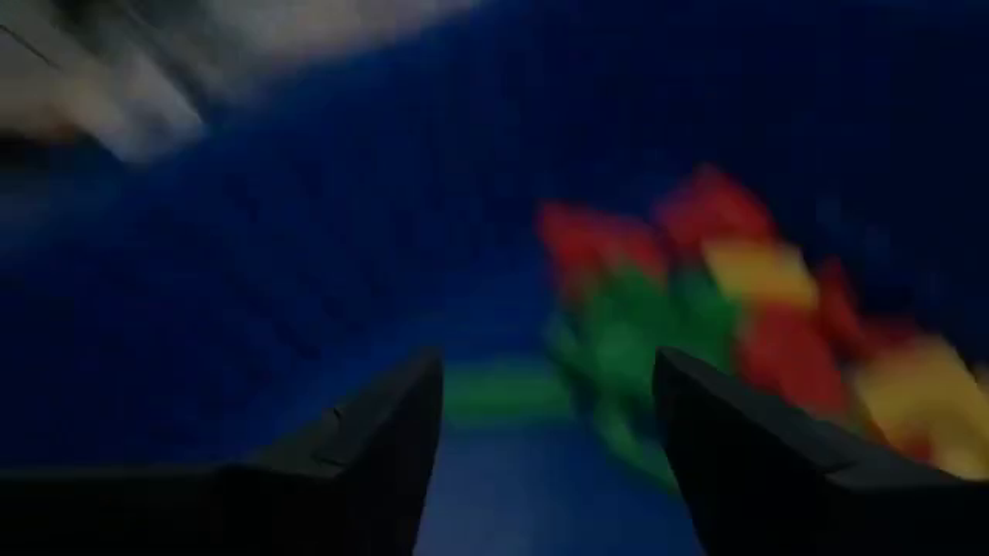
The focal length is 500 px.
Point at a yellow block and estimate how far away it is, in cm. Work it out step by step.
Position in the image: (761, 272)
Edge pixels: (709, 265), (813, 279)
Span in the image = √((813 − 709)² + (279 − 265)²) = 105 px
Physical span ≈ 6.5 cm
Depth = focal length × physical span ÷ span in the image = 500 × 6.5 ÷ 105 = 31.0 cm
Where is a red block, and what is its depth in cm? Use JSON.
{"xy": [713, 210], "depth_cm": 36.1}
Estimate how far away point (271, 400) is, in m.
0.359
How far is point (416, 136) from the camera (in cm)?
31.2
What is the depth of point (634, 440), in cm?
28.7
